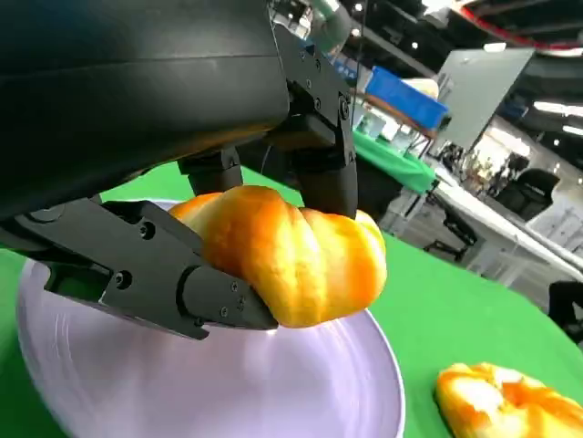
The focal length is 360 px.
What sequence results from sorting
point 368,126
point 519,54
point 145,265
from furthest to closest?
point 519,54
point 368,126
point 145,265

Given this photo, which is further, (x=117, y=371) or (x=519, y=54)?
(x=519, y=54)

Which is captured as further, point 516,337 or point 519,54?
point 519,54

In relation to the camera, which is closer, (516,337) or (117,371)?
(117,371)

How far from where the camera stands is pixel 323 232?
0.451 ft

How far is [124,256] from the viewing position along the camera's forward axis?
8.1 cm

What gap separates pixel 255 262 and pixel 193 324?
29 mm

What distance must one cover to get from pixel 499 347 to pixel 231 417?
330 millimetres

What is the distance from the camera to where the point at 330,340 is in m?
0.227

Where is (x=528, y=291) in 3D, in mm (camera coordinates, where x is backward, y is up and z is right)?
(-3544, -713, 2317)

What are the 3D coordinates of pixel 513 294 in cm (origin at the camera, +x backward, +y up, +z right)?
(-60.0, -12.5, 36.6)

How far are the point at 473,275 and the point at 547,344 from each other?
146mm

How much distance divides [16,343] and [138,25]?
14.0 centimetres

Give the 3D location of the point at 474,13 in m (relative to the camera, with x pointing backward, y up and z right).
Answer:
(-5.267, 3.085, 2.638)

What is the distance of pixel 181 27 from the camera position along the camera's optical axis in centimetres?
6.6

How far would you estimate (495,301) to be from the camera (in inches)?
20.25

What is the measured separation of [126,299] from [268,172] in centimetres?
85.8

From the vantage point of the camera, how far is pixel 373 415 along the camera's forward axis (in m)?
0.177

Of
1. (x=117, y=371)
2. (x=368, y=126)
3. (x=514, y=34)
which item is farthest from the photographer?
(x=514, y=34)

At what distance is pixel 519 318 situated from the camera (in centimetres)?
50.0

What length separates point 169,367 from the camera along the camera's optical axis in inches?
6.17

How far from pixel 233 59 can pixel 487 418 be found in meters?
0.231

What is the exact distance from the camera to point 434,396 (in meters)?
0.241
